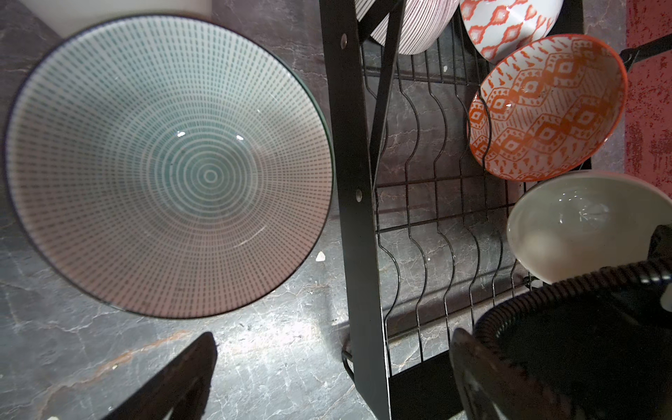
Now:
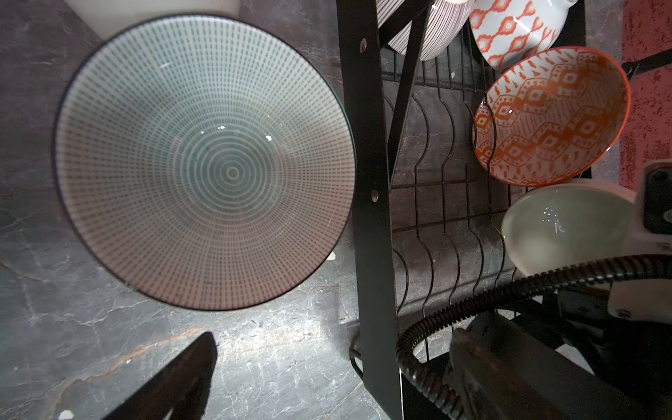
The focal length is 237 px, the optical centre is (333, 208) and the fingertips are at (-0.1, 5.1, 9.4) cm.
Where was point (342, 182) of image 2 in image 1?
[320, 183]
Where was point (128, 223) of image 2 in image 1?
[94, 231]
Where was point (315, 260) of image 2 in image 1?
[292, 263]
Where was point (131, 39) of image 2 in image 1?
[84, 43]
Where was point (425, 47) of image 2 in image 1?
[412, 40]
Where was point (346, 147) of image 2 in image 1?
[323, 146]
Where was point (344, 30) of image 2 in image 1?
[325, 25]
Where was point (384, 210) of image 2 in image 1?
[367, 209]
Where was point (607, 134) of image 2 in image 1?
[605, 124]
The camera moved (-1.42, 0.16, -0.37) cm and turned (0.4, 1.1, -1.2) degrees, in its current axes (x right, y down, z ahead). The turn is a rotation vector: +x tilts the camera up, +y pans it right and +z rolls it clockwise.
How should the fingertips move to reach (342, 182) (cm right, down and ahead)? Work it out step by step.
Match in image 1: (320, 183)
Lens distortion: small
With the camera's turn undone = (320, 183) rotated by (-0.4, -1.1, 1.2) degrees = (316, 184)
Parallax in x = 316 − 342 = -26 px
Pixels from centre = 316 − 333 = -17 px
Depth = (focal length × move right − pixels from centre × move ahead) ÷ parallax = (237 × (-1.42) − (-17) × (-0.37)) ÷ (-26) = (-336.54 − 6.29) ÷ (-26) = -342.83 ÷ (-26) = 13.2 cm
Right of the camera = (x − centre x) × depth ÷ focal length = (342 − 333) × 13.2 ÷ 237 = 0.5 cm
Down from the camera = (y − centre y) × depth ÷ focal length = (182 − 208) × 13.2 ÷ 237 = -1.4 cm
From the fingertips = (right, down, depth) − fingertips = (0.5, -1.4, 13.2) − (-0.1, 5.1, 9.4) = (0.6, -6.5, 3.8) cm
Would closing now pinch that exact spot? no
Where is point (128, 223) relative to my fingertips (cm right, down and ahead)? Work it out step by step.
Match in image 1: (94, 231)
Lens distortion: small
With the camera's turn undone = (94, 231) rotated by (-0.4, -1.1, 1.2) degrees = (84, 228)
Parallax in x = 84 − 128 = -44 px
Pixels from centre = 84 − 333 = -249 px
Depth = (focal length × move right − pixels from centre × move ahead) ÷ parallax = (237 × (-1.42) − (-249) × (-0.37)) ÷ (-44) = (-336.54 − 92.13) ÷ (-44) = -428.67 ÷ (-44) = 9.7 cm
Right of the camera = (x − centre x) × depth ÷ focal length = (128 − 333) × 9.7 ÷ 237 = -8.4 cm
Down from the camera = (y − centre y) × depth ÷ focal length = (223 − 208) × 9.7 ÷ 237 = 0.6 cm
From the fingertips = (right, down, depth) − fingertips = (-8.4, 0.6, 9.7) − (-0.1, 5.1, 9.4) = (-8.3, -4.5, 0.3) cm
Would closing now pinch that exact spot? no
